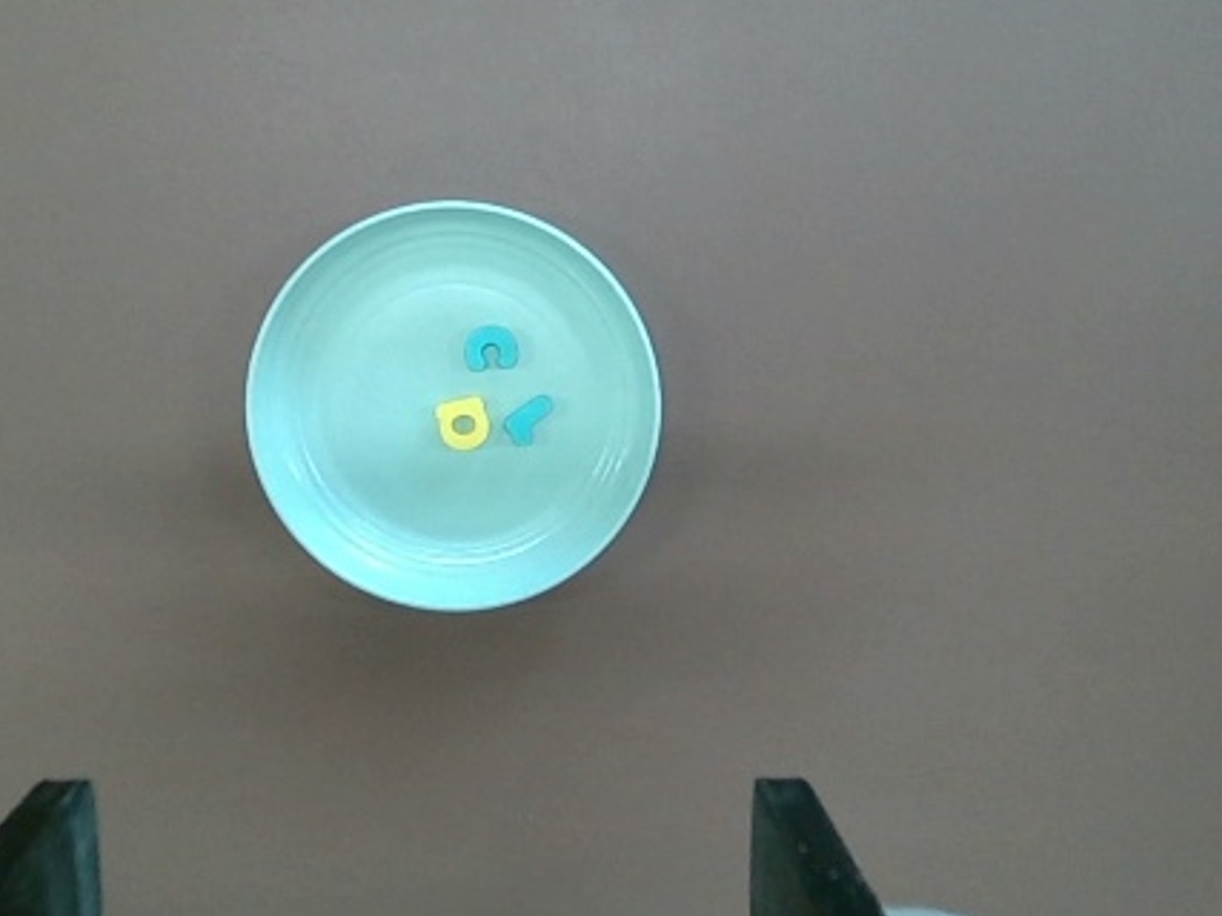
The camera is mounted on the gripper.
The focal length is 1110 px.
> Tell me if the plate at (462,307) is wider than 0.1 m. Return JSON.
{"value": true}
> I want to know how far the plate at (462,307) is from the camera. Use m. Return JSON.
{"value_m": 0.54}
